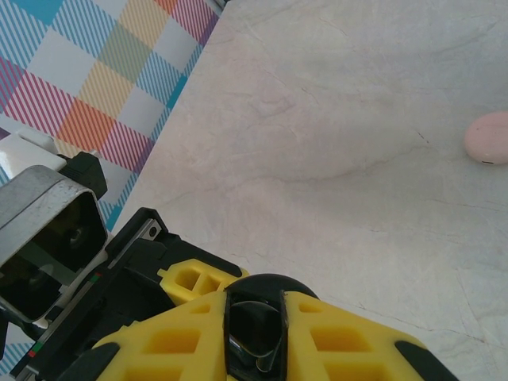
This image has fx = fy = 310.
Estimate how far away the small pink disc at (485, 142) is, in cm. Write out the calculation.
True size: about 4.6 cm
Endpoints: (485, 114), (485, 163)
Size in pixels = 163 - 114 = 49 px
Distance from the camera = focal length * true size / size in pixels = 310 * 4.6 / 49 = 29.1 cm
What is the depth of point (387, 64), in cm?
39.2
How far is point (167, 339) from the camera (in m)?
0.070
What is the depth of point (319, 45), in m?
0.478
